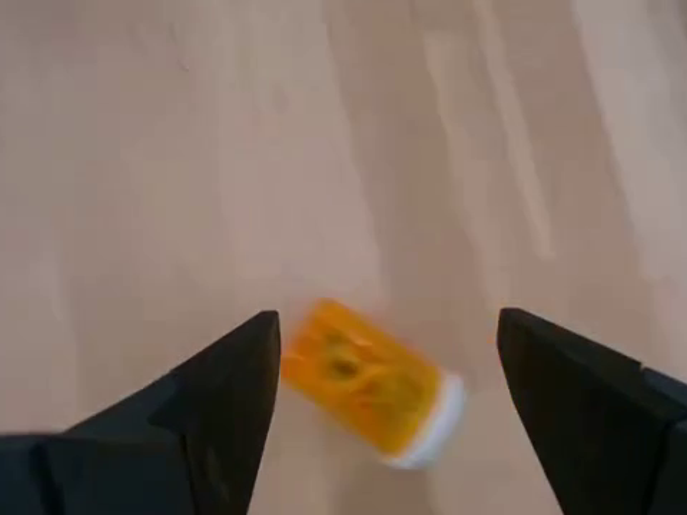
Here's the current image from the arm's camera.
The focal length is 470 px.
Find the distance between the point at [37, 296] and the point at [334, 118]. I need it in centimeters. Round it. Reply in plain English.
In the real scene, the point at [37, 296] and the point at [334, 118] are separated by 15 cm, point to point.
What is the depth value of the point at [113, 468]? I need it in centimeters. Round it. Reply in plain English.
The point at [113, 468] appears at a camera distance of 5 cm.
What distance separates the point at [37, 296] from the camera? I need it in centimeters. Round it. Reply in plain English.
The distance from the camera to the point at [37, 296] is 20 cm.
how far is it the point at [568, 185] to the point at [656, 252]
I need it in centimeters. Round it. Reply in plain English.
Straight-line distance, the point at [568, 185] to the point at [656, 252]: 6 cm.
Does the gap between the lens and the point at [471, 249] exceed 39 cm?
no
